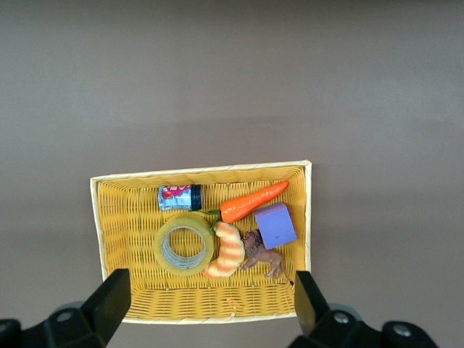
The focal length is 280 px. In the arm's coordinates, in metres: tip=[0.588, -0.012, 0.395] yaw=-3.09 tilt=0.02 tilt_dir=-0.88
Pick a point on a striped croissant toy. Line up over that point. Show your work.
Striped croissant toy: pixel (230, 257)
Where the gripper would land: (229, 186)
Offset right in the image ≈ 0.001 m
Offset up in the image ≈ -0.132 m
Image right, in the arm's axes = (cos(yaw), sin(yaw)) = (cos(-3.09), sin(-3.09)) = (-0.999, -0.052)
Image up, in the arm's axes = (-sin(yaw), cos(yaw)) = (0.052, -0.999)
Move = offset right · image right + offset up · image up = 0.001 · (-0.999, -0.052) + (-0.132) · (0.052, -0.999) = (-0.008, 0.132) m
New position = tip + move = (0.588, -0.012) + (-0.008, 0.132) = (0.580, 0.120) m
Distance to move = √((-0.008)² + 0.132²) = 0.132 m
Lined up to begin with (within 0.02 m)? 0.132 ≥ 0.02, so no
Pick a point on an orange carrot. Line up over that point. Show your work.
Orange carrot: pixel (234, 209)
Where the gripper would land: (229, 186)
Offset right in the image ≈ 0.010 m
Offset up in the image ≈ -0.040 m
Image right, in the arm's axes = (cos(yaw), sin(yaw)) = (cos(-3.09), sin(-3.09)) = (-0.999, -0.052)
Image up, in the arm's axes = (-sin(yaw), cos(yaw)) = (0.052, -0.999)
Move = offset right · image right + offset up · image up = 0.010 · (-0.999, -0.052) + (-0.040) · (0.052, -0.999) = (-0.012, 0.039) m
New position = tip + move = (0.588, -0.012) + (-0.012, 0.039) = (0.576, 0.027) m
Distance to move = √((-0.012)² + 0.039²) = 0.041 m
Lined up to begin with (within 0.02 m)? 0.041 ≥ 0.02, so no
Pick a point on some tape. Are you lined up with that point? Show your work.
Tape: pixel (177, 264)
Where the gripper would land: (229, 186)
Offset right in the image ≈ -0.100 m
Offset up in the image ≈ -0.145 m
Image right, in the arm's axes = (cos(yaw), sin(yaw)) = (cos(-3.09), sin(-3.09)) = (-0.999, -0.052)
Image up, in the arm's axes = (-sin(yaw), cos(yaw)) = (0.052, -0.999)
Move = offset right · image right + offset up · image up = -0.100 · (-0.999, -0.052) + (-0.145) · (0.052, -0.999) = (0.092, 0.150) m
New position = tip + move = (0.588, -0.012) + (0.092, 0.150) = (0.680, 0.138) m
Distance to move = √(0.092² + 0.150²) = 0.176 m
Lined up (within 0.02 m)? 0.176 ≥ 0.02, so no
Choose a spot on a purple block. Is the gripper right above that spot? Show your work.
Purple block: pixel (272, 217)
Where the gripper would land: (229, 186)
Offset right in the image ≈ 0.079 m
Offset up in the image ≈ -0.050 m
Image right, in the arm's axes = (cos(yaw), sin(yaw)) = (cos(-3.09), sin(-3.09)) = (-0.999, -0.052)
Image up, in the arm's axes = (-sin(yaw), cos(yaw)) = (0.052, -0.999)
Move = offset right · image right + offset up · image up = 0.079 · (-0.999, -0.052) + (-0.050) · (0.052, -0.999) = (-0.082, 0.046) m
New position = tip + move = (0.588, -0.012) + (-0.082, 0.046) = (0.506, 0.034) m
Distance to move = √((-0.082)² + 0.046²) = 0.094 m
Lined up (within 0.02 m)? 0.094 ≥ 0.02, so no
